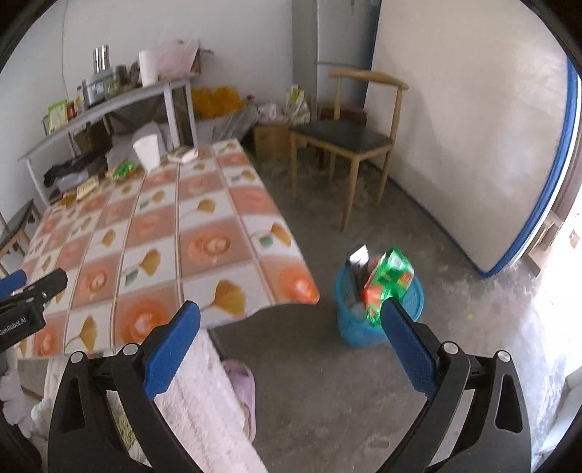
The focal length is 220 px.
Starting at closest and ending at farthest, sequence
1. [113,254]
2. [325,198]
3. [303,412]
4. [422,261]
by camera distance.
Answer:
[113,254], [303,412], [422,261], [325,198]

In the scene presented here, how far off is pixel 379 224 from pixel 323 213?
298 mm

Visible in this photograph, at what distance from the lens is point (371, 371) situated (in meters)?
0.578

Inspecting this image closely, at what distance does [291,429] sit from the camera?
0.460 metres

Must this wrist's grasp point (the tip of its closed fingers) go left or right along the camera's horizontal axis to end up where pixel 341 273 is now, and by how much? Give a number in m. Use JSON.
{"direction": "right", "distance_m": 0.145}

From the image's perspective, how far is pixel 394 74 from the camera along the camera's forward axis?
3.530ft

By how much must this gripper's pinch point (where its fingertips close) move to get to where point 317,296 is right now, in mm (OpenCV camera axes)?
(36, 35, 150)

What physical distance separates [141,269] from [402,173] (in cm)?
148.3

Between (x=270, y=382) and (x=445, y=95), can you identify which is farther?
(x=445, y=95)

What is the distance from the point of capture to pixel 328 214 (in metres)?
1.149

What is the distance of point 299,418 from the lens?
486mm

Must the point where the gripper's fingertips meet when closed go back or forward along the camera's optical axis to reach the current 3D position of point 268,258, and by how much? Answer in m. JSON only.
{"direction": "forward", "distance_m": 0.156}

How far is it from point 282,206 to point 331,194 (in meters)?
0.315

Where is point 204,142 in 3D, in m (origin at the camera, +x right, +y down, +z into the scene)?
(-0.650, -0.769, 1.555)

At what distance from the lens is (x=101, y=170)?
1.049 m

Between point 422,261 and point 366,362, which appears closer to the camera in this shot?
point 366,362

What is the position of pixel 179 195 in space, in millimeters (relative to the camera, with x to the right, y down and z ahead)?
(-215, -90, 404)

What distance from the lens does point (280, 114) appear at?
1502 millimetres

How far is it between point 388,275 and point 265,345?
16.92 inches

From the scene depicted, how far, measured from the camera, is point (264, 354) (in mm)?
635

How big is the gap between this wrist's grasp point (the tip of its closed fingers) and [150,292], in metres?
0.204

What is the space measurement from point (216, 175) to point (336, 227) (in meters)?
0.733

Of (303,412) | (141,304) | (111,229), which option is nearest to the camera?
(141,304)

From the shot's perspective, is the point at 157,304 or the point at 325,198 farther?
the point at 325,198

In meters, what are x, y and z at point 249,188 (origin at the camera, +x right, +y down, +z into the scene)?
(-0.075, -0.101, 0.422)

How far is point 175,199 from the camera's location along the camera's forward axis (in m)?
0.396
